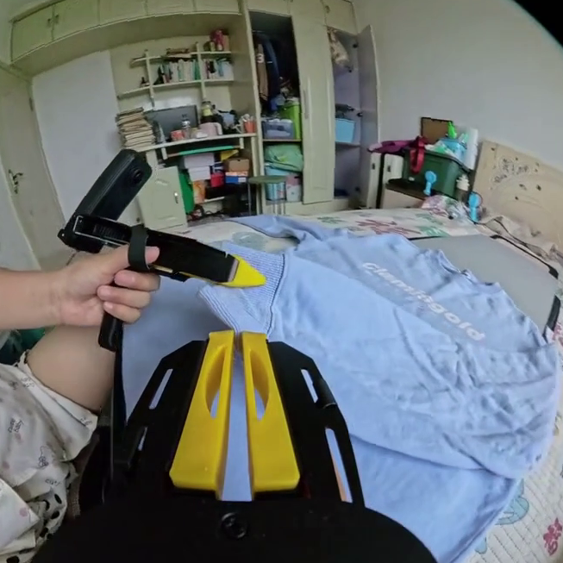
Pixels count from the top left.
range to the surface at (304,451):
5.9 centimetres.
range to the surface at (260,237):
69.6 centimetres.
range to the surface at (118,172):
17.8 centimetres.
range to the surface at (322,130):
240.8 centimetres.
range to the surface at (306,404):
7.7 centimetres.
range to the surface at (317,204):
281.5 centimetres.
